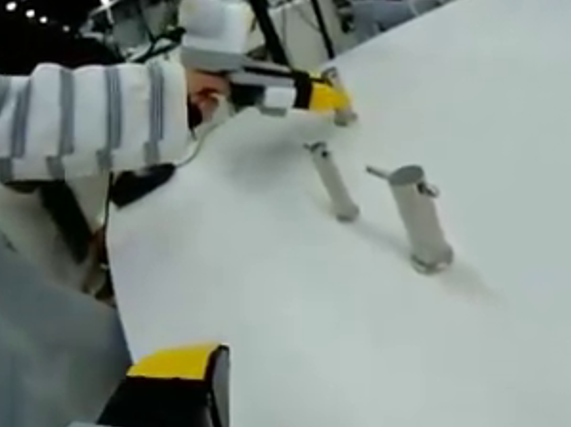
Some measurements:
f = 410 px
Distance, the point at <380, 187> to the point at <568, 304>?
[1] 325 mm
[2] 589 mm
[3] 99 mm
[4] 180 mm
[4]
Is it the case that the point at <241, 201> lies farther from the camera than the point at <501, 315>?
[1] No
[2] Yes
[2]
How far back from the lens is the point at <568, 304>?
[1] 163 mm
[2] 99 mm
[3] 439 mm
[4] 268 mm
[1]
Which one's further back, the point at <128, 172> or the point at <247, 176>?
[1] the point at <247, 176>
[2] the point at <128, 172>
[2]
